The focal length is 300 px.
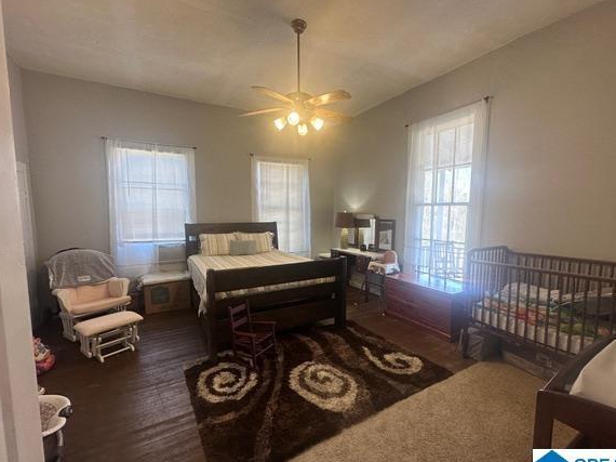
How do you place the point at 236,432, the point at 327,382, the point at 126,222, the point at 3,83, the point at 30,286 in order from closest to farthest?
the point at 3,83 → the point at 236,432 → the point at 327,382 → the point at 30,286 → the point at 126,222

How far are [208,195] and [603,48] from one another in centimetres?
462

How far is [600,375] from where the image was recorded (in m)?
1.04

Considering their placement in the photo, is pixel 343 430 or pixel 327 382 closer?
pixel 343 430

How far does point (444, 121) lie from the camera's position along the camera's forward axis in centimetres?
367

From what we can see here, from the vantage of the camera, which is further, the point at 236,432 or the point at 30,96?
the point at 30,96

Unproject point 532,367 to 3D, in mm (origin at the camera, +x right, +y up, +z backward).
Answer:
(1856, -1127, -2403)

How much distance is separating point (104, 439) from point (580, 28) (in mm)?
4656

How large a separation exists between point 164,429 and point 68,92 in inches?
159

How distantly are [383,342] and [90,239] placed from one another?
3.88 metres

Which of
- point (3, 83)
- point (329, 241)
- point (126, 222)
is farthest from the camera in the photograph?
point (329, 241)

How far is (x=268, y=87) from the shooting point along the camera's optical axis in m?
3.99

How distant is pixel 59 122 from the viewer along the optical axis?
12.4ft

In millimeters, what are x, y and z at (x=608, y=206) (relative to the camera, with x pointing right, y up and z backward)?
(2475, 202, -2406)

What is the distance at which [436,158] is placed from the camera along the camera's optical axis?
151 inches

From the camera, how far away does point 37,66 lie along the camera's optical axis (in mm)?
3543

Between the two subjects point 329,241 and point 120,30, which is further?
point 329,241

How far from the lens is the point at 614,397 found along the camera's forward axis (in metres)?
0.96

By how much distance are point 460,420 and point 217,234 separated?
3754 mm

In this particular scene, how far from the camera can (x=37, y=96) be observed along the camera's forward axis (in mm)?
3659

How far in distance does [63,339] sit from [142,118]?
112 inches

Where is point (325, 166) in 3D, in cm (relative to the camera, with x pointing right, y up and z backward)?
(34, 119, -559)

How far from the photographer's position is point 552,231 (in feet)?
9.03
